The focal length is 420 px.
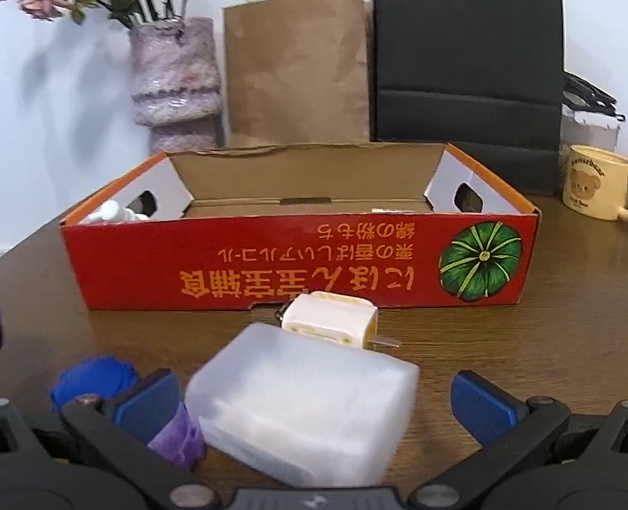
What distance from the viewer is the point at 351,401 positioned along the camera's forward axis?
152mm

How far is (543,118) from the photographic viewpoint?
469mm

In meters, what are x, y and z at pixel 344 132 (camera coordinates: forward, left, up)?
(0.548, -0.041, 0.165)

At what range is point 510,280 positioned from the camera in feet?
0.866

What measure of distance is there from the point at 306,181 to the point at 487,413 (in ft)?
1.284

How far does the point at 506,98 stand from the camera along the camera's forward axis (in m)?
0.469

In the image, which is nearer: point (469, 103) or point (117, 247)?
point (117, 247)

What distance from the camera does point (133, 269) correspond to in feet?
0.865

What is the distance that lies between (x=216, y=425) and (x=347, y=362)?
60 mm

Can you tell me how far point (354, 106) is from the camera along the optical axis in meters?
0.535

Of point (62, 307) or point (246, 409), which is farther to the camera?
point (62, 307)

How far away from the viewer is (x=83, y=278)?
0.269m

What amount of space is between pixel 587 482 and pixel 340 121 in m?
0.538

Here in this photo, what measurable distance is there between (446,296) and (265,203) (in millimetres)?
264

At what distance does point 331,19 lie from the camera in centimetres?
49.9

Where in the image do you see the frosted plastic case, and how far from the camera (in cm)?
(305, 409), 15.1 cm

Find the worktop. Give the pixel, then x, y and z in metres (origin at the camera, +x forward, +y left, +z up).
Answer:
(569,347), at (0.228, -0.164, -0.058)

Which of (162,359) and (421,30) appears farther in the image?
(421,30)

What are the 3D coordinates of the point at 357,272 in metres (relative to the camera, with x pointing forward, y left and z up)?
(0.263, -0.028, -0.011)
